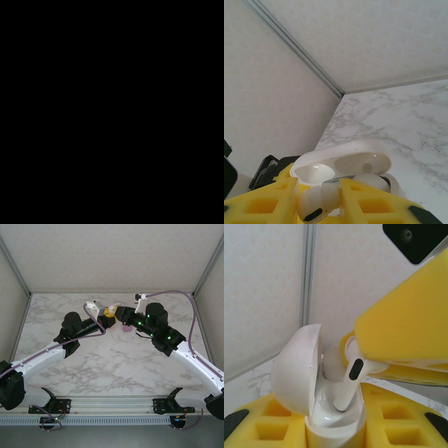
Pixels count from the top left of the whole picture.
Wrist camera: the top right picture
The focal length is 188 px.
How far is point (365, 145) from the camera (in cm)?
9.1
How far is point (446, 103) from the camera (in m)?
0.49
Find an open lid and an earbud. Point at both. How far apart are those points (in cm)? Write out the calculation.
Open lid: at (346, 162), depth ~ 9.8 cm
Earbud: at (313, 201), depth ~ 8.5 cm
Offset across the image ~ 2.3 cm
Depth offset = 9.8 - 8.5 = 1.3 cm
Total distance = sqrt(offset across the image**2 + depth offset**2) = sqrt(2.3**2 + 1.3**2) = 2.6 cm
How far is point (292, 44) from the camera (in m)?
0.78
